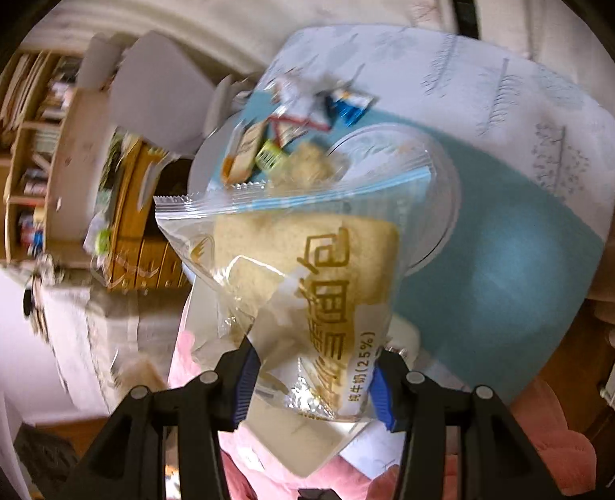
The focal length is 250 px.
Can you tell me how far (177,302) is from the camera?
143.8 cm

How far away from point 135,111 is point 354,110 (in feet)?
2.90

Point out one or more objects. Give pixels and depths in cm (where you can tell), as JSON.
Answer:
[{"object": "bread bag", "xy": [306, 272]}, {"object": "table", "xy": [510, 239], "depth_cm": 18.8}]

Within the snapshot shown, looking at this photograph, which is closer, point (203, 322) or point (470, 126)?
point (470, 126)

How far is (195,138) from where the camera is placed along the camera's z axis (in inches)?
34.32

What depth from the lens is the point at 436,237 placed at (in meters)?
0.24

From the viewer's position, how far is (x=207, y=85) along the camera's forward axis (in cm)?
60.4

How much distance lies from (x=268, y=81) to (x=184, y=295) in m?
1.47

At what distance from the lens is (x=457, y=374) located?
0.673 ft

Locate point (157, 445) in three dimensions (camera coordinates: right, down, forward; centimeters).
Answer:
(-4.7, 5.8, 4.6)

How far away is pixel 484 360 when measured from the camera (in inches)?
7.48

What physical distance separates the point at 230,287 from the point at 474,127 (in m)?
0.30

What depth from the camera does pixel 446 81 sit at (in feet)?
0.75

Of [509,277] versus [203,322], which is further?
[203,322]

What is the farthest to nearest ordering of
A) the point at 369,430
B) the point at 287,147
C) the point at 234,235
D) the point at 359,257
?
the point at 287,147 → the point at 369,430 → the point at 234,235 → the point at 359,257

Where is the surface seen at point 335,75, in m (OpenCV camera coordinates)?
(0.045, -0.292, 0.331)

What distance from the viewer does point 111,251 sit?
0.97 metres

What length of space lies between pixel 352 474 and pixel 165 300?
1.49 meters
